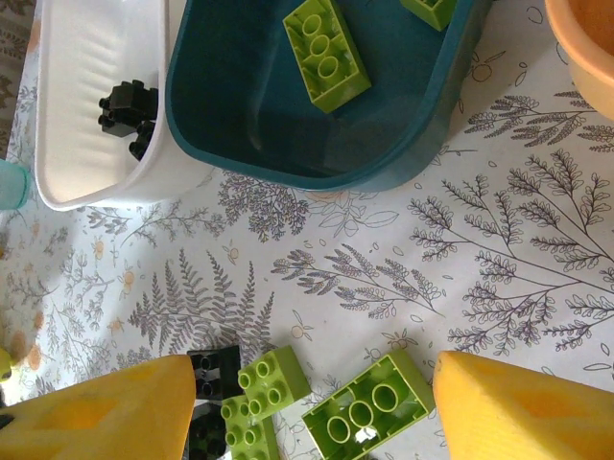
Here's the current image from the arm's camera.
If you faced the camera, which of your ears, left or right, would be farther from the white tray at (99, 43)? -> left
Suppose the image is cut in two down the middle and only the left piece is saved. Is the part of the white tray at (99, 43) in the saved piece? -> yes
